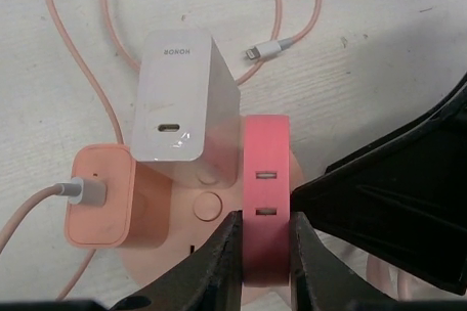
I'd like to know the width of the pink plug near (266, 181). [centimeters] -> 1.5 cm.
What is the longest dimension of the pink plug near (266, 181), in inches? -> 2.2 in.
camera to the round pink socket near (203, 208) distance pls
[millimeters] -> 176 mm.
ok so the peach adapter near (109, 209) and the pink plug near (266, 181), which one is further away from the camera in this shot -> The peach adapter.
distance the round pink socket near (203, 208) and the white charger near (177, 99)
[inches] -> 2.5 in.
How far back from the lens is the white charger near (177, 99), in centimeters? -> 12.9 cm.
